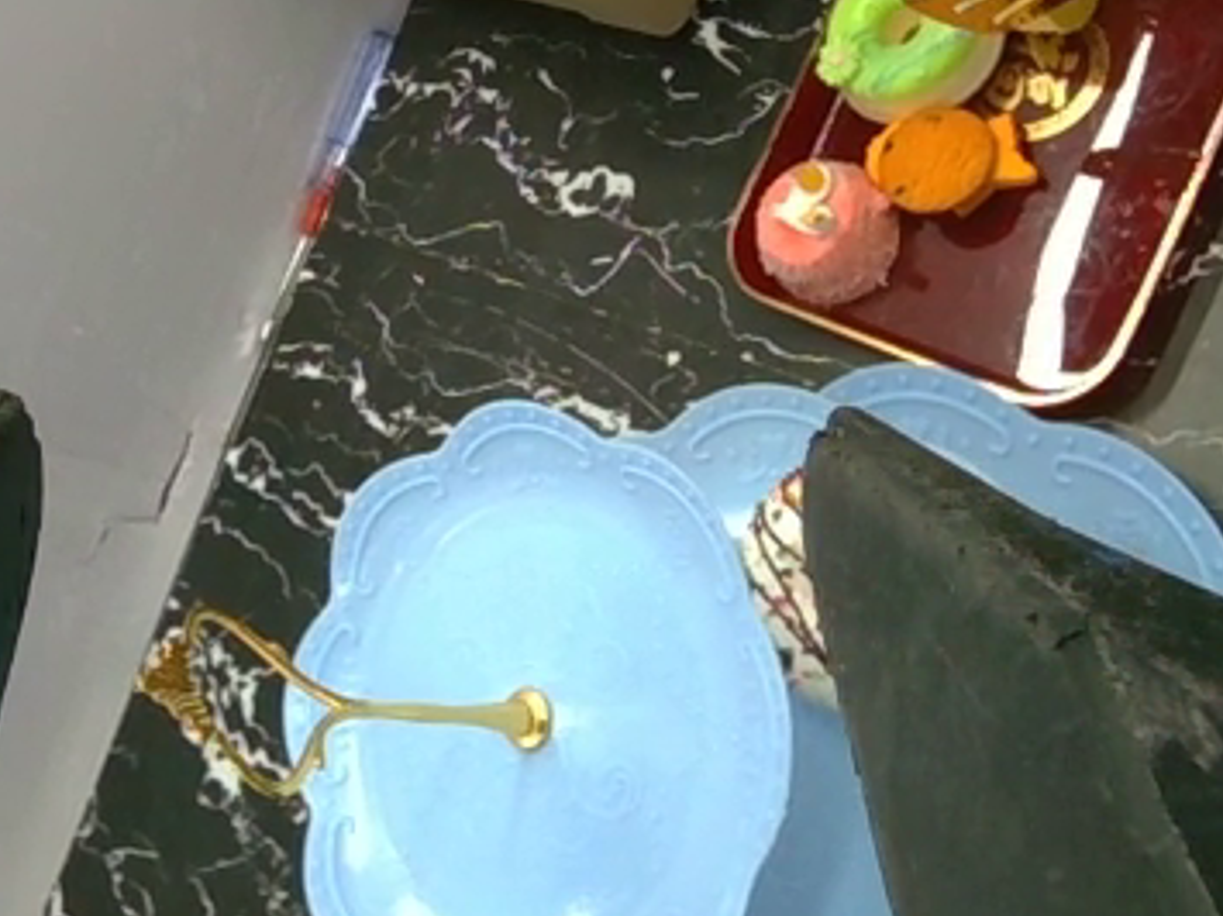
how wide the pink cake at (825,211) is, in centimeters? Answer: 5.3 cm
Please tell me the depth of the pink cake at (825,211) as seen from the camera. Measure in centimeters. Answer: 56.3 cm
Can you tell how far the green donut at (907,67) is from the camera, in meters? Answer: 0.559 m
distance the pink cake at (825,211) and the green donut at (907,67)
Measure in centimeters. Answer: 6.2 cm
